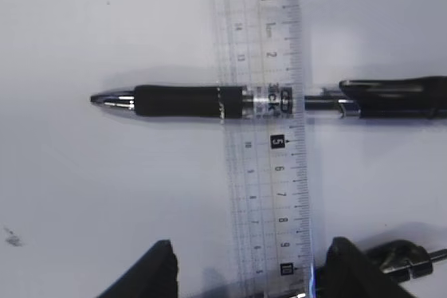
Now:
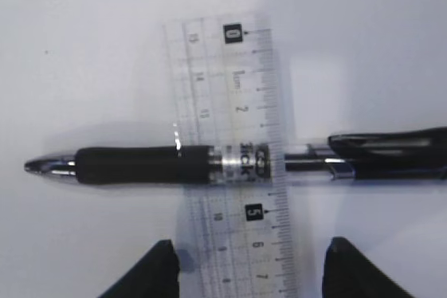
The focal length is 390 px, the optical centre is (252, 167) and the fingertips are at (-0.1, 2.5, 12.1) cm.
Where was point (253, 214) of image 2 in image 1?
[277, 143]
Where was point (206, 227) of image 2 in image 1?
[238, 153]
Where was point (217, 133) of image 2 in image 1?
[251, 74]
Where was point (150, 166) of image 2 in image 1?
[196, 101]
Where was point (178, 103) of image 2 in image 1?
[220, 49]
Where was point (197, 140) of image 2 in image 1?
[234, 80]
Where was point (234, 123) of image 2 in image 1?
[265, 67]
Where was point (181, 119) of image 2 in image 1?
[221, 62]
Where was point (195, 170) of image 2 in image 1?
[231, 107]
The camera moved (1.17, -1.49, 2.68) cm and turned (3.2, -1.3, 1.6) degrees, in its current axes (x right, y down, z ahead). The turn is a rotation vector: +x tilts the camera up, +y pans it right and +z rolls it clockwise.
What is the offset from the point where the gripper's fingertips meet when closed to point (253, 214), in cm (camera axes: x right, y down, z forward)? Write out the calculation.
Same point in image 1: (277, 143)
Lens distortion: small
Without the rotation = (277, 143) rotated by (-3.2, 1.3, -1.6) degrees = (285, 164)
Disparity in y = 164 - 214 = -50 px
Pixels from centre = 164 - 167 = -3 px
Depth = (focal length * move down - pixels from centre * move ahead) / disparity = (390 * (-1.49) - (-3) * 2.68) / (-50) = (-581.1 - (-8.04)) / (-50) = -573.06 / (-50) = 11.5 cm
Right of the camera = (x - centre x) * depth / focal length = (253 - 252) * 11.5 / 390 = 0.0 cm
Down from the camera = (y - centre y) * depth / focal length = (214 - 167) * 11.5 / 390 = 1.4 cm
Offset = (right, down, depth) - fingertips = (0.0, 1.4, 11.5) - (-0.1, 2.5, 12.1) = (0.1, -1.1, -0.6) cm
Is that point where the fingertips would close? maybe
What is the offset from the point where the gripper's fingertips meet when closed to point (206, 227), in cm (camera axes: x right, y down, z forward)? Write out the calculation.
Same point in image 1: (238, 153)
Lens distortion: small
Without the rotation = (238, 153) rotated by (-3.2, 1.3, -1.6) degrees = (247, 175)
Disparity in y = 175 - 227 = -52 px
Pixels from centre = 175 - 167 = 8 px
Depth = (focal length * move down - pixels from centre * move ahead) / disparity = (390 * (-1.49) - 8 * 2.68) / (-52) = (-581.1 - 21.44) / (-52) = -602.54 / (-52) = 11.6 cm
Right of the camera = (x - centre x) * depth / focal length = (206 - 252) * 11.6 / 390 = -1.4 cm
Down from the camera = (y - centre y) * depth / focal length = (227 - 167) * 11.6 / 390 = 1.8 cm
Offset = (right, down, depth) - fingertips = (-1.4, 1.8, 11.6) - (-0.1, 2.5, 12.1) = (-1.3, -0.7, -0.5) cm
Is that point where the fingertips would close? yes
